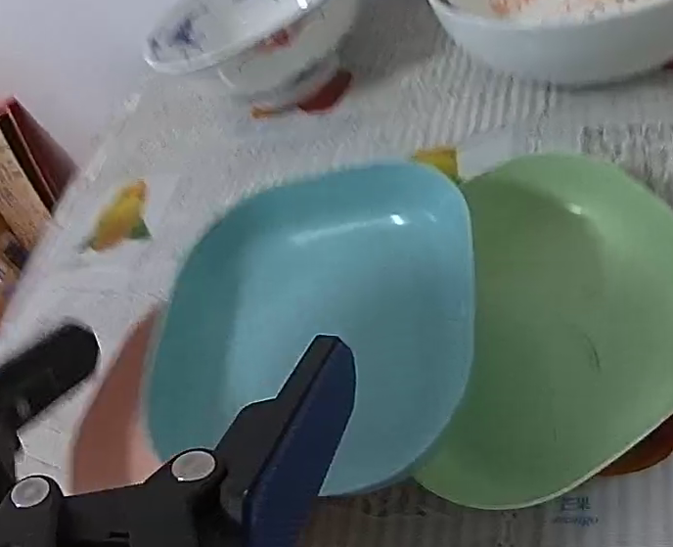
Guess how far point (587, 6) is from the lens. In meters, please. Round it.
0.34
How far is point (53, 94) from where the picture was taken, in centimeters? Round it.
71
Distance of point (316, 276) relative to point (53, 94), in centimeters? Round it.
62
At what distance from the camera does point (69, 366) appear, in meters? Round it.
0.16
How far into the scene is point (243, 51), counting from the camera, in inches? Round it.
14
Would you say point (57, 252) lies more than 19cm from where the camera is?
yes
